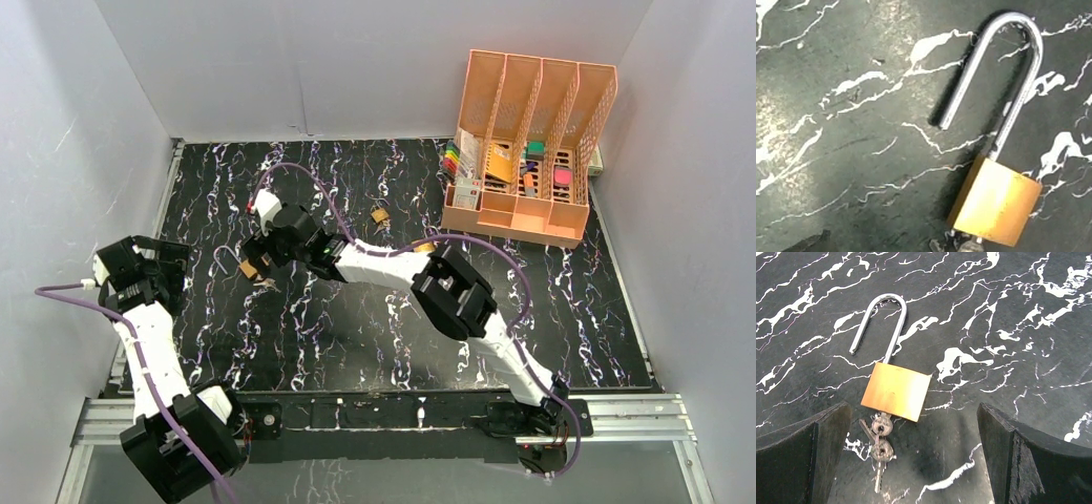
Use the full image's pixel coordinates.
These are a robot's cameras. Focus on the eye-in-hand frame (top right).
The padlock at (995, 200) lies at roughly 307 mm from the camera.
Point (905, 169) lies at roughly 287 mm from the camera.
Point (912, 175) lies at roughly 291 mm from the camera.
Point (1033, 233) lies at roughly 358 mm from the camera.
Point (1040, 138) lies at roughly 338 mm from the camera.
